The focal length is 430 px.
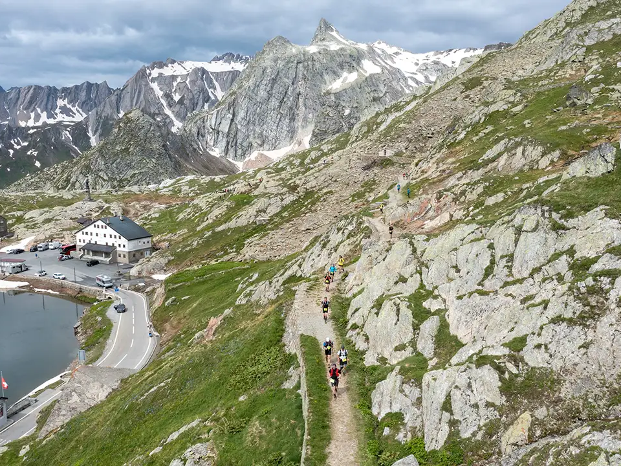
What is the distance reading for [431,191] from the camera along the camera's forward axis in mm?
59011

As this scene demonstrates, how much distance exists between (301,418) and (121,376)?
38060mm

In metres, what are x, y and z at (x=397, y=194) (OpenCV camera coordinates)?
(13.82, -6.11, 68.46)

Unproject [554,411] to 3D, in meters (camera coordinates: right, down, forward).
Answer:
(10.84, 7.98, 19.36)

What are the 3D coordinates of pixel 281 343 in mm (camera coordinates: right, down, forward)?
(-2561, 9529, 36748)

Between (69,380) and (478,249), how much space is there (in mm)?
53027

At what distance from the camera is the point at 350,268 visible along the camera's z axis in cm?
4747

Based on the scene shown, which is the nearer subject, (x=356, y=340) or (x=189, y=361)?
(x=356, y=340)

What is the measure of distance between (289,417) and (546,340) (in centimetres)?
1529

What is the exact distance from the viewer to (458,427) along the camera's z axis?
20537 millimetres

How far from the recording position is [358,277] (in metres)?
41.5

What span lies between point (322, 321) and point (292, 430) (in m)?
12.1

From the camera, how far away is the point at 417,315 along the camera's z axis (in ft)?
96.3

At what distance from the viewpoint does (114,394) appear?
50353 millimetres

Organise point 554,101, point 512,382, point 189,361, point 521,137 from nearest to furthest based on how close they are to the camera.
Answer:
1. point 512,382
2. point 189,361
3. point 521,137
4. point 554,101

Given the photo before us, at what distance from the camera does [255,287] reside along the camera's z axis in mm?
57732

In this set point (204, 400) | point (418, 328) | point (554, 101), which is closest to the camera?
point (418, 328)

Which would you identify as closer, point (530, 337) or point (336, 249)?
point (530, 337)

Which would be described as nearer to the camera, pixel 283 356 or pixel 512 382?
pixel 512 382

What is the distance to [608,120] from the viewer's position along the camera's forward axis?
173 feet

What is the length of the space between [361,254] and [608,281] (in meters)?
25.9

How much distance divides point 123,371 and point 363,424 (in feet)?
140

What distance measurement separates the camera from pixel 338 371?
94.7 feet
